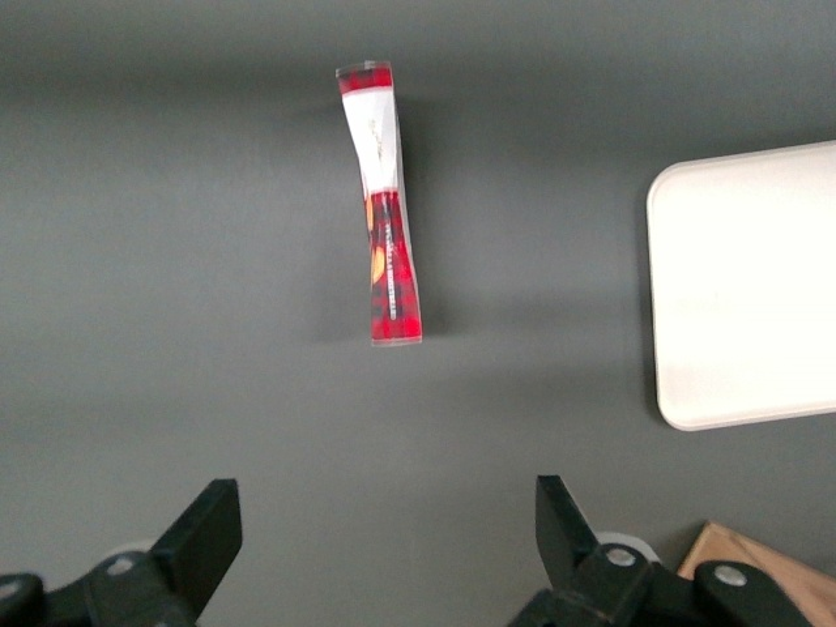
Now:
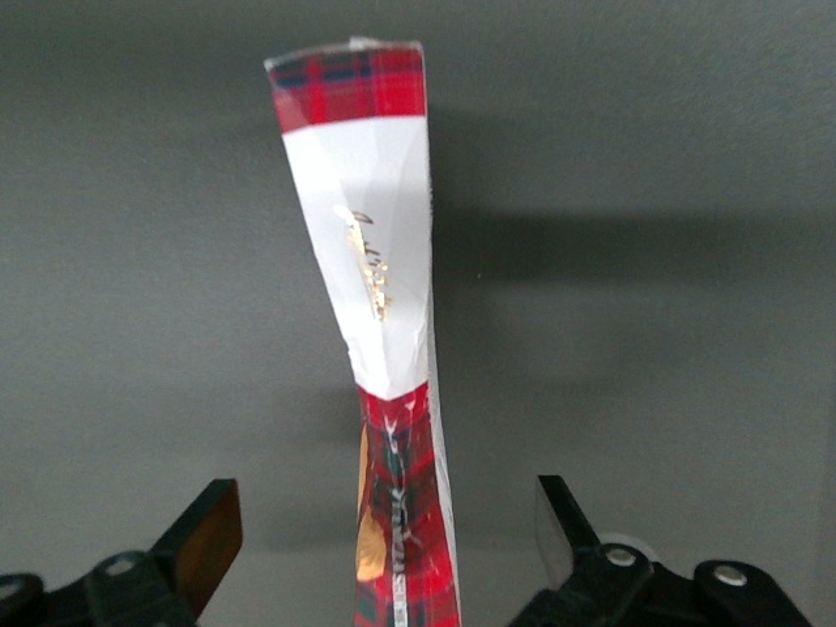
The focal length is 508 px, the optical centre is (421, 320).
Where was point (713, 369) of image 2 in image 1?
[550, 218]
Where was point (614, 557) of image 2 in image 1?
on the gripper
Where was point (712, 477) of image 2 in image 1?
[557, 280]
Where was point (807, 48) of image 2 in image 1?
[571, 58]
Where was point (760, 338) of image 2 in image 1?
[571, 201]
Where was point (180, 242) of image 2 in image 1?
[277, 162]
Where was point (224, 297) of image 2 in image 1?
[298, 190]
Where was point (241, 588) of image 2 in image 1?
[305, 360]
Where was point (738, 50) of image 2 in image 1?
[540, 59]
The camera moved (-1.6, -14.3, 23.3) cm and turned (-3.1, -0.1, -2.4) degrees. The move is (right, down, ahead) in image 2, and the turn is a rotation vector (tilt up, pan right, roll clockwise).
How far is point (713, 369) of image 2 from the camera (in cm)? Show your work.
Match in image 1: (550, 218)
Lens distortion: small
With the camera's turn undone = (550, 218) rotated by (3.1, 0.1, 2.4) degrees = (557, 195)
Disparity in y = 195 − 369 = -174 px
Pixels from centre = 195 − 320 = -125 px
Depth = (focal length × move down − pixels from centre × move ahead) ÷ disparity = (508 × (-14.3) − (-125) × 23.3) ÷ (-174) = (-7264.4 − (-2912.5)) ÷ (-174) = -4351.9 ÷ (-174) = 25.0 cm
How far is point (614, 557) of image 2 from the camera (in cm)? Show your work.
Match in image 1: it moves with the camera, so can't triangulate
Estimated depth ≈ 10.2 cm
